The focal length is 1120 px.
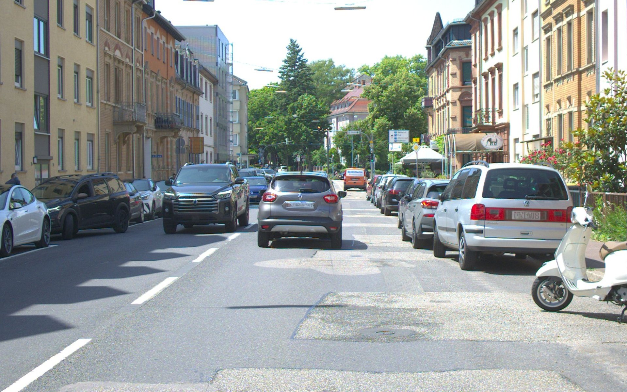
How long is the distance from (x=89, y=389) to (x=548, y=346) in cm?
434

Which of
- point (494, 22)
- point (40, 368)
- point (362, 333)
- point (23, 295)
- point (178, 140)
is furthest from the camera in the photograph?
point (178, 140)

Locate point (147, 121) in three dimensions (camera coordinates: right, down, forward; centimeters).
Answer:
(-795, -339, 5432)

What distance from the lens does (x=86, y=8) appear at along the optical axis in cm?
4674

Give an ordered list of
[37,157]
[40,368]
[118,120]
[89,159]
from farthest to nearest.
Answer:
[118,120], [89,159], [37,157], [40,368]

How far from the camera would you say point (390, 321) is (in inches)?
464

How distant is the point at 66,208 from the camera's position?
2785 centimetres

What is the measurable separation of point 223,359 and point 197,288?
5.81 metres

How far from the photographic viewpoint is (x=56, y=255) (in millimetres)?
22521

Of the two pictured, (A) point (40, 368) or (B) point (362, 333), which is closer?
(A) point (40, 368)

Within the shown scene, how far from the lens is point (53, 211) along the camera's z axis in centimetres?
2494

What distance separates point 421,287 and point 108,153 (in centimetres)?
3655

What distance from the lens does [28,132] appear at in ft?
124

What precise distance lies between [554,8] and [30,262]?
31878 millimetres

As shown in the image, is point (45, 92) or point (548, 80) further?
point (548, 80)

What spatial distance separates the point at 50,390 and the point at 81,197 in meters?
20.8

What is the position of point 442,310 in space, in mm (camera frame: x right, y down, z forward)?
(1507, 1350, 12829)

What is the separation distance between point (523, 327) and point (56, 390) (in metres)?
5.27

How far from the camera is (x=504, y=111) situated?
63.5m

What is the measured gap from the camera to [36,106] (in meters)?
38.4

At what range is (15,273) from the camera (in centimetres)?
1812

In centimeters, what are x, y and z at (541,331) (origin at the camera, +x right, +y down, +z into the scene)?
(229, 137, 1112)

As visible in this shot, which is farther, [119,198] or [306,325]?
[119,198]
